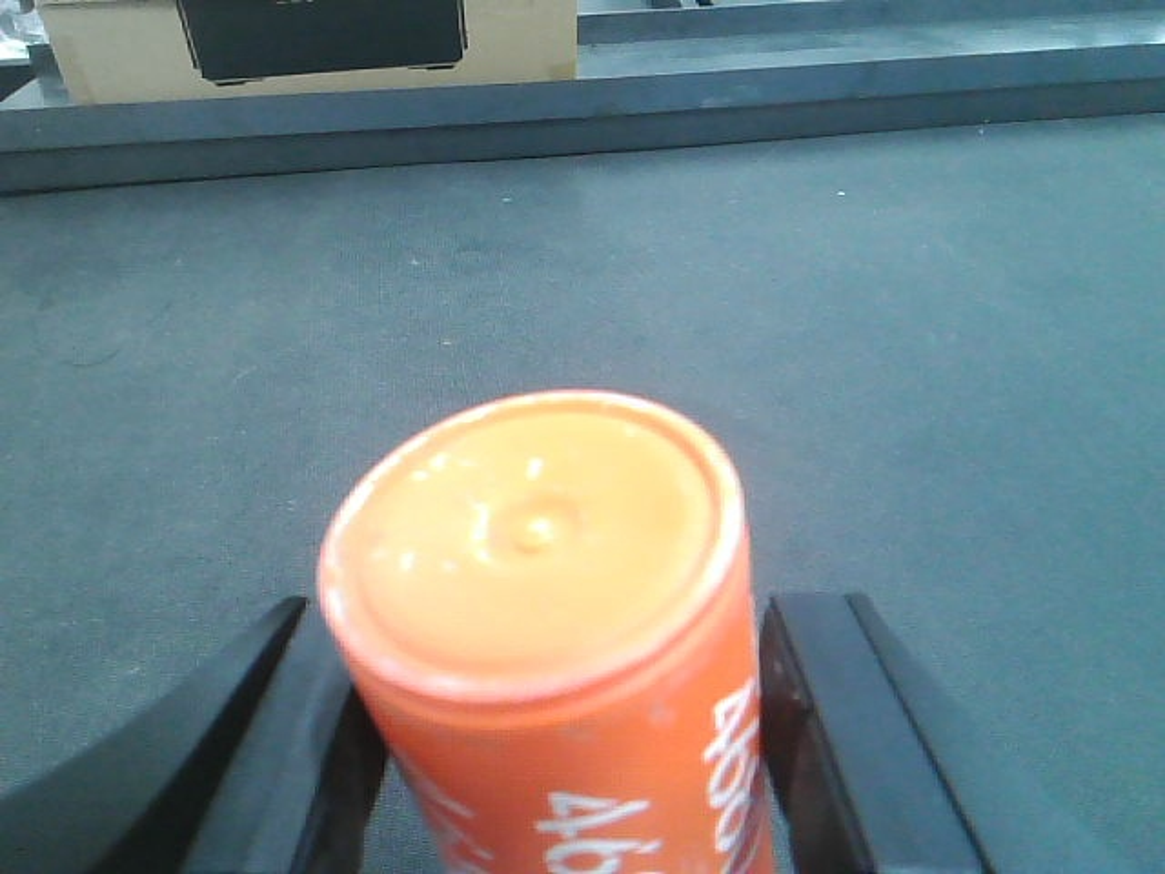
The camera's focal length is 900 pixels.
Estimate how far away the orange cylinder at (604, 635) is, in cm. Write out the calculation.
Real size ≈ 4.6 cm
Edge pixels: (341, 653), (755, 626)
Apparent size = √((755 − 341)² + (653 − 626)²) = 415 px
Distance from the camera = focal length × real size ÷ apparent size = 900 × 4.6 ÷ 415 = 10.0 cm
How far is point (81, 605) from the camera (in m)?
0.508
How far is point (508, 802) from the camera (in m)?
0.097
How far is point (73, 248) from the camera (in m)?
0.794
